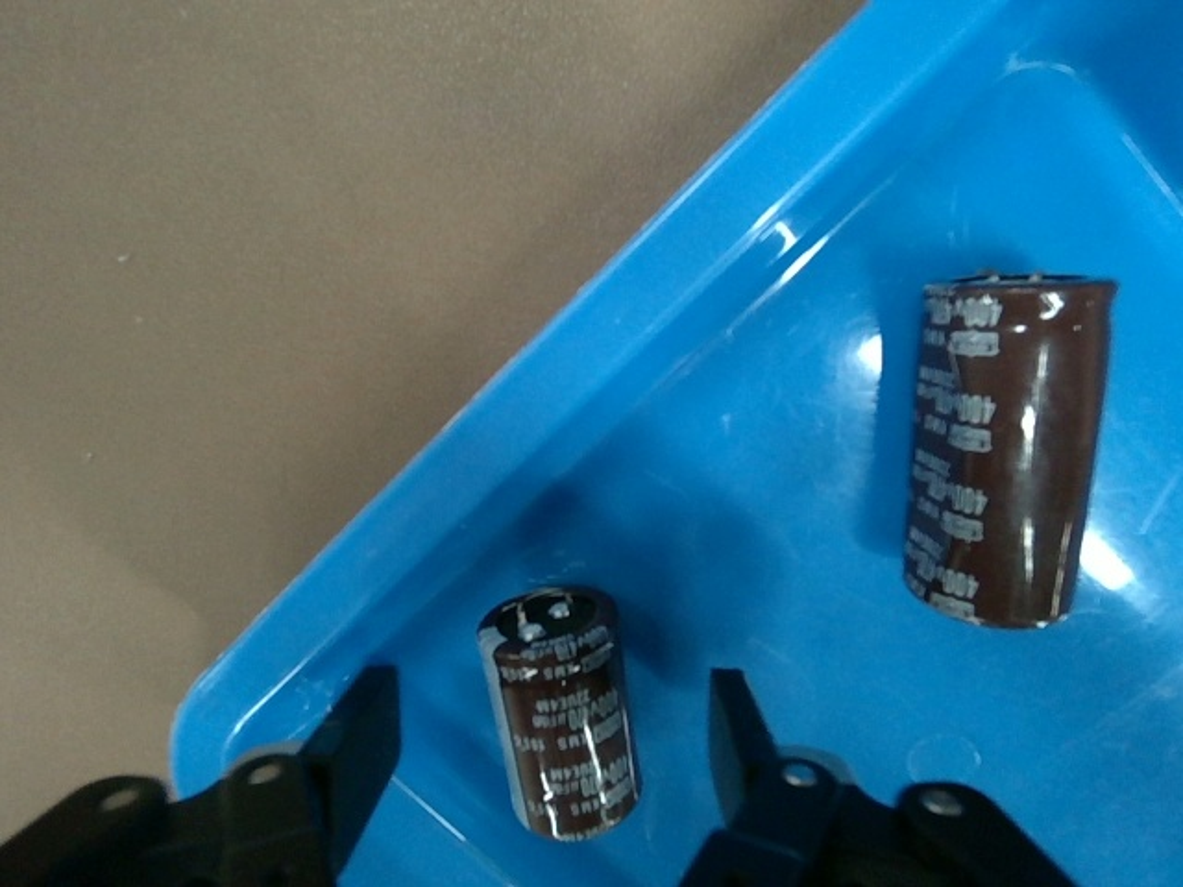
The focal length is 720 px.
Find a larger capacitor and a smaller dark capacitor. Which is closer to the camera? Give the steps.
Larger capacitor: pixel (1006, 453), depth ≈ 12.1 cm
Smaller dark capacitor: pixel (559, 734), depth ≈ 14.6 cm
Comparison: 12.1 < 14.6
Closer to the camera: larger capacitor
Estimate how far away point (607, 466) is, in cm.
15.6
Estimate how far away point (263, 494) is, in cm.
16.9
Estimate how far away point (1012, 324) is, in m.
0.116
